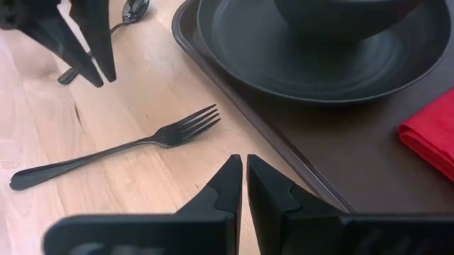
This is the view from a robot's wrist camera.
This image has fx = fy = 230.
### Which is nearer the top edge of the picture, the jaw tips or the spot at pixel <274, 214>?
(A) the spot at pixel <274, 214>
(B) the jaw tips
B

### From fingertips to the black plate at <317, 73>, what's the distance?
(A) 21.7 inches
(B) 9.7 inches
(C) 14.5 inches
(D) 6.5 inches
D

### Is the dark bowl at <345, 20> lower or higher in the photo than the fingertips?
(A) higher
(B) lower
A

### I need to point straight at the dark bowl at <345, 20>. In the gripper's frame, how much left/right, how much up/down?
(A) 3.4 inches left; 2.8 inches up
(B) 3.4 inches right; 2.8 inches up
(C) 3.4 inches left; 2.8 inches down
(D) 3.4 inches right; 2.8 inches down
B

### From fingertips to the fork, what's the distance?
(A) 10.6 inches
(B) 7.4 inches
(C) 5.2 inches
C

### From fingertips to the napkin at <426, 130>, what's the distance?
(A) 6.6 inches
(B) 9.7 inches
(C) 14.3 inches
A

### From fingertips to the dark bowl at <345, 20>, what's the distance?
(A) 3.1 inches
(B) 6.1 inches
B

